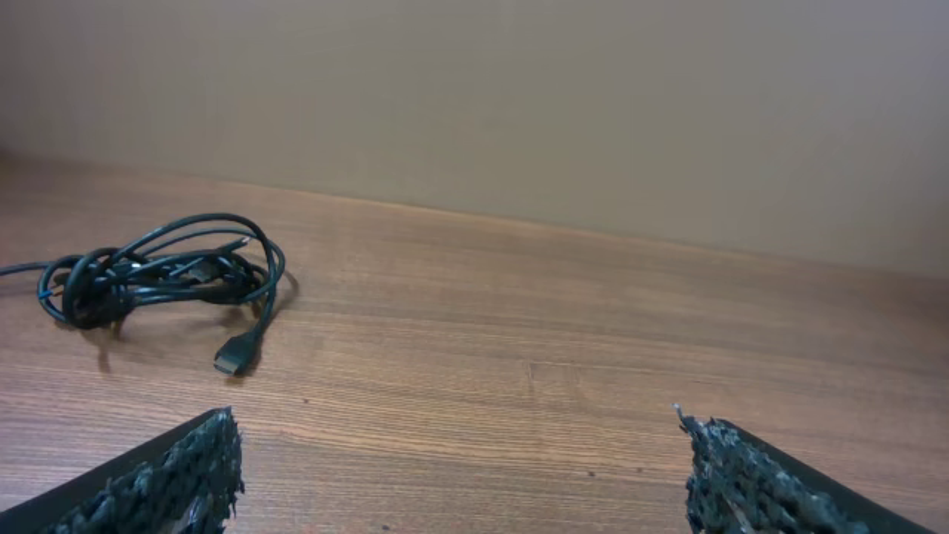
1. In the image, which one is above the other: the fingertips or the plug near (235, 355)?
In the image, the plug near (235, 355) is above the fingertips.
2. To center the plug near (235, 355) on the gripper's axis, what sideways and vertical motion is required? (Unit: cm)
It's 16.5 centimeters to the left and 12.5 centimeters down.
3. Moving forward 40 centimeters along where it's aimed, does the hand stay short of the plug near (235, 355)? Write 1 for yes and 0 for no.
0
